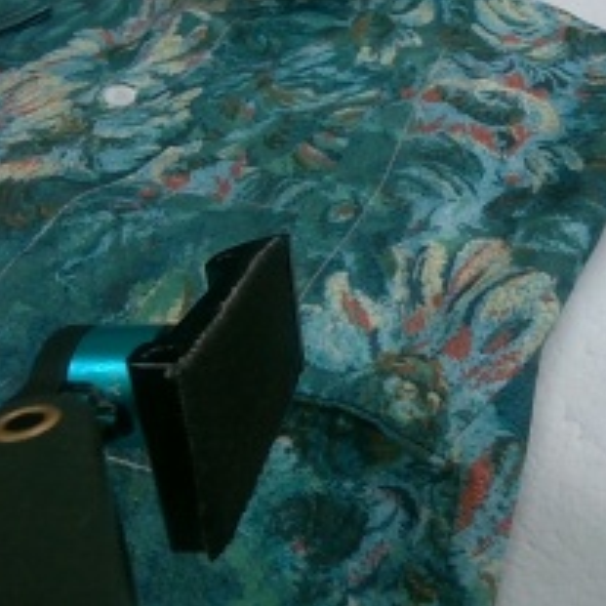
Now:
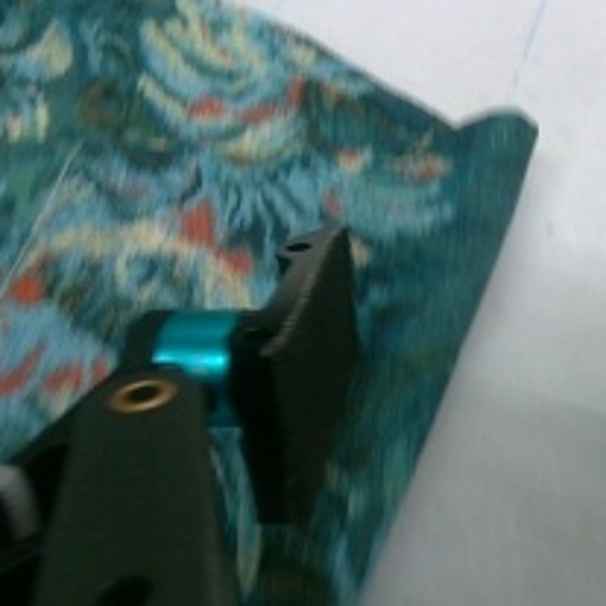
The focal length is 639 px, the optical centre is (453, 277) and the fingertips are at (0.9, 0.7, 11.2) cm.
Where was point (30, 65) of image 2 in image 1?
[409, 19]
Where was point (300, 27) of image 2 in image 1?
[559, 6]
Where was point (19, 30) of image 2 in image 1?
[406, 2]
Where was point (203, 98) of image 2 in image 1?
[509, 34]
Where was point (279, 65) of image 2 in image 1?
[552, 21]
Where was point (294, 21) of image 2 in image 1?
[555, 4]
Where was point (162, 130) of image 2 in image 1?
[487, 47]
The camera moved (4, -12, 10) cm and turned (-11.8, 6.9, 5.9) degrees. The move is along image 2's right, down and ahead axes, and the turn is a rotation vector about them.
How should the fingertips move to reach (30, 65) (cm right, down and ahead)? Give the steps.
Same point in image 1: (409, 19)
Lens distortion: small
Without the rotation = (409, 19) rotated by (11.8, -6.9, -5.9) degrees = (283, -146)
Parallax in x = 283 - 30 = 253 px
Pixels from centre = 283 - 453 = -170 px
Depth = (focal length × move right - pixels from centre × move ahead) / parallax = (639 × 4 - (-170) × 10) / 253 = (2556 - (-1700)) / 253 = 4256 / 253 = 16.8 cm
Right of the camera = (x - centre x) × depth / focal length = (30 - 453) × 16.8 / 639 = -11.1 cm
Down from the camera = (y - centre y) × depth / focal length = (65 - 277) × 16.8 / 639 = -5.6 cm
From the fingertips = (right, down, depth) - fingertips = (-11.1, -5.6, 16.8) - (0.9, 0.7, 11.2) = (-12.0, -6.3, 5.6) cm
Between the fingers? no
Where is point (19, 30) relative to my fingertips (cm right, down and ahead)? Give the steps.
Same point in image 1: (406, 2)
Lens distortion: small
Without the rotation = (406, 2) rotated by (11.8, -6.9, -5.9) degrees = (277, -168)
Parallax in x = 277 - 19 = 258 px
Pixels from centre = 277 - 453 = -176 px
Depth = (focal length × move right - pixels from centre × move ahead) / parallax = (639 × 4 - (-176) × 10) / 258 = (2556 - (-1760)) / 258 = 4316 / 258 = 16.7 cm
Right of the camera ≈ -11.5 cm
Down from the camera ≈ -6.5 cm
From the fingertips = (right, down, depth) - fingertips = (-11.5, -6.5, 16.7) - (0.9, 0.7, 11.2) = (-12.4, -7.2, 5.5) cm
Between the fingers? no
